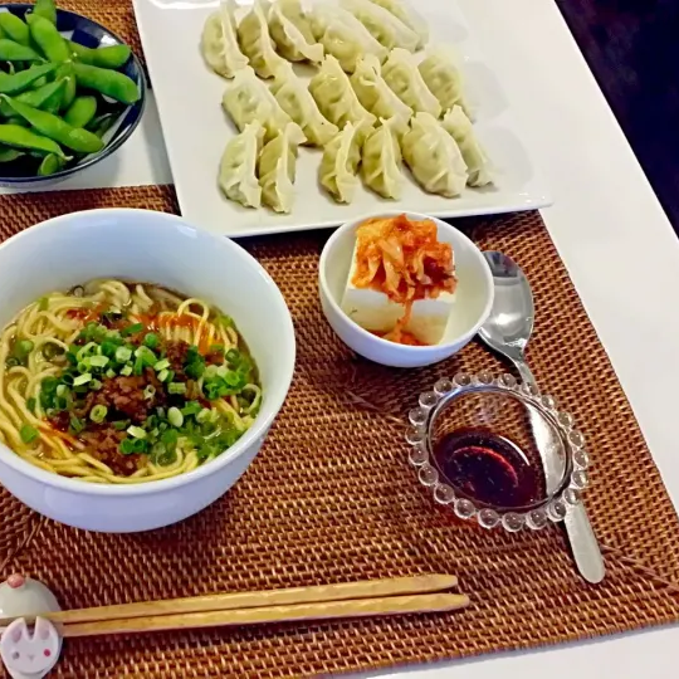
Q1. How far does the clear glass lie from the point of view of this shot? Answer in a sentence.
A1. The clear glass sits 0.568 metres from the camera.

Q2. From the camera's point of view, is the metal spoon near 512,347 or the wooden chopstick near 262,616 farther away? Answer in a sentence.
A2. Of the wooden chopstick near 262,616 and the metal spoon near 512,347, the more remote from the camera is the metal spoon.

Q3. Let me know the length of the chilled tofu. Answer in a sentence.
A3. Taking its longest dimension, the chilled tofu measures about 0.052 metres.

